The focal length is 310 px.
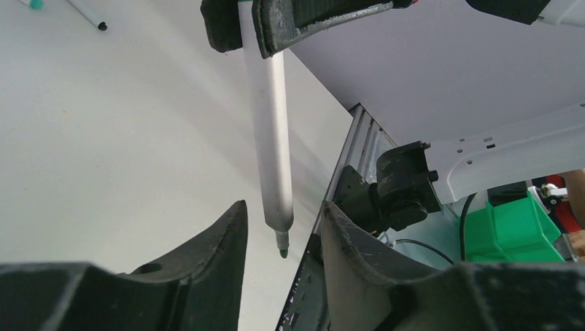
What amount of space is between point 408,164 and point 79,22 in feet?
1.312

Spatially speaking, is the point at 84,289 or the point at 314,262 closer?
the point at 84,289

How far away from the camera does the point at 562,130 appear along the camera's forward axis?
1.025 feet

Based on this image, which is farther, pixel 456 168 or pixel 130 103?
pixel 456 168

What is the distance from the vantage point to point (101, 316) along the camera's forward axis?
36 millimetres

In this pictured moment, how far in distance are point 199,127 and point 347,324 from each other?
0.330 meters

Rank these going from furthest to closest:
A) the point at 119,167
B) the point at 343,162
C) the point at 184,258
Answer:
the point at 343,162, the point at 119,167, the point at 184,258

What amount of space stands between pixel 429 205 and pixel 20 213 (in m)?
0.389

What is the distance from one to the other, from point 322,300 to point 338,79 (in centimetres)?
46.1

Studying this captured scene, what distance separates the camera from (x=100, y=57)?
1.067 feet

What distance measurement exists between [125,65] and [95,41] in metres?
0.036

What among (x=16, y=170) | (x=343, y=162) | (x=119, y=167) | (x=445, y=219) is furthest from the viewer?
(x=445, y=219)

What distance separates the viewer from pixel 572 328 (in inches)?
1.21

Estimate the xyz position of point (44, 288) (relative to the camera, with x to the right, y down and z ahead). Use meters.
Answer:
(-0.026, 0.013, 0.032)

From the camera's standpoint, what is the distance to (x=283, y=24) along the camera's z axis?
0.097 meters

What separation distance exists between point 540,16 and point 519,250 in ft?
1.801

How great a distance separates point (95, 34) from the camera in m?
0.335

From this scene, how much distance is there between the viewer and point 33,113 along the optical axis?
0.850 feet

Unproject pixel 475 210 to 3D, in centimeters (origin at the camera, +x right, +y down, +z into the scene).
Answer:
(43.4, 10.6, 74.1)

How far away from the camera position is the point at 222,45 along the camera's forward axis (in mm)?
92

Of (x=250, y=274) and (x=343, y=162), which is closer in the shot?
(x=250, y=274)

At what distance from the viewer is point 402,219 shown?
381 mm

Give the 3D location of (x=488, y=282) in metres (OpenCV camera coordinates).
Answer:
(0.021, 0.013, 0.033)
